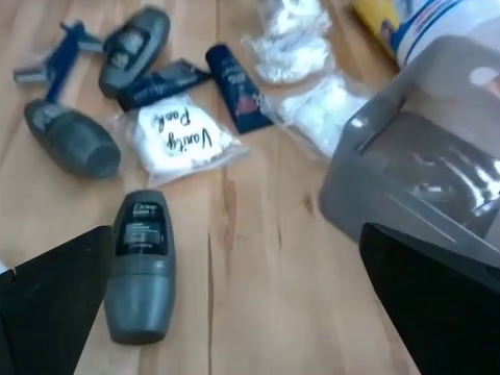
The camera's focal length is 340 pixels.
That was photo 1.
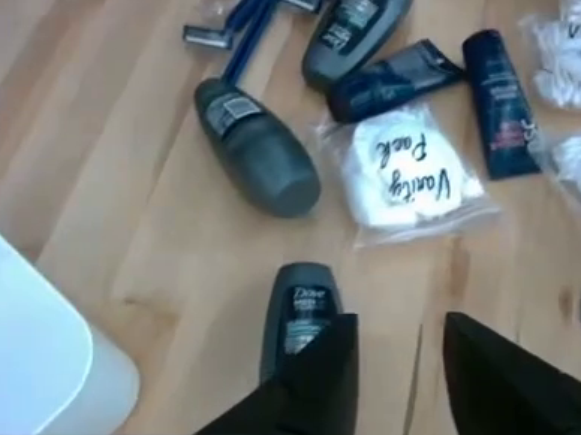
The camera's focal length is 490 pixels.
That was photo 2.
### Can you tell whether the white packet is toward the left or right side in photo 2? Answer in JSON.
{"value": "right"}

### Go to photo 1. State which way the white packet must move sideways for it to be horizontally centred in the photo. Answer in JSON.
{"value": "right"}

